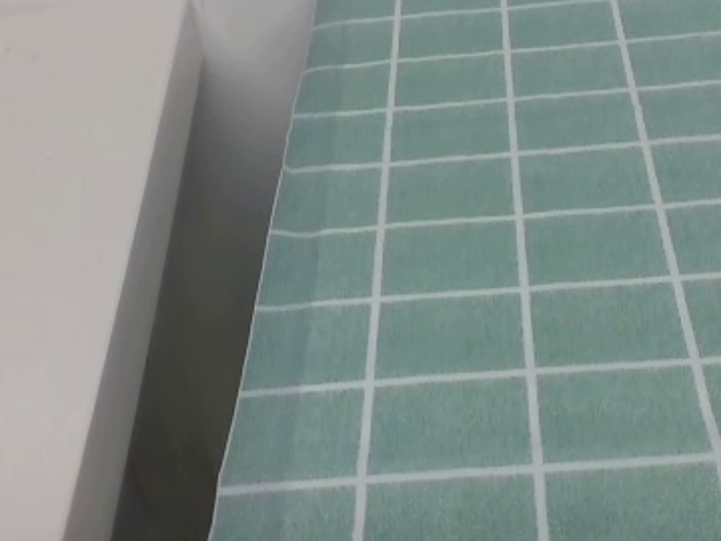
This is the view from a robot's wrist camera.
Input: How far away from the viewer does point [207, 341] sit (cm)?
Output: That's 67.3 centimeters.
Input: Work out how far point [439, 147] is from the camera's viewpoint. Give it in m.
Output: 0.470 meters from the camera.
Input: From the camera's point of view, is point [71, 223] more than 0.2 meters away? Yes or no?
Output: yes
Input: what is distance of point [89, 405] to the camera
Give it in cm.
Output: Approximately 36.0 centimeters.
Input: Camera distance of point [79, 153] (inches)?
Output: 18.8 inches, roughly.
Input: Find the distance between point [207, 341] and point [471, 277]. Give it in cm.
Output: Close to 29.8 centimeters.
